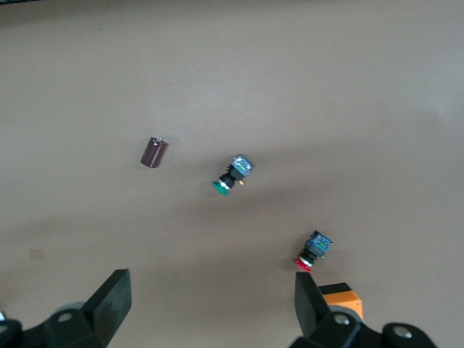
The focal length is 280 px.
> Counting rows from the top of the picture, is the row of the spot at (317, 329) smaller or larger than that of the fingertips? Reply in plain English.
The row number is larger for the spot at (317, 329).
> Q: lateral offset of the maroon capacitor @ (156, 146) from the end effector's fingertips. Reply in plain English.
Roughly 125 mm to the left.
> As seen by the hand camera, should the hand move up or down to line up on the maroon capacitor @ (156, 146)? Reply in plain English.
Looks like up.
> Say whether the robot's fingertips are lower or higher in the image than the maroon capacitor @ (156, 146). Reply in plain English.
The robot's fingertips are lower in the image.
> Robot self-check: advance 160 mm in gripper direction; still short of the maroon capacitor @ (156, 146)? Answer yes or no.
yes
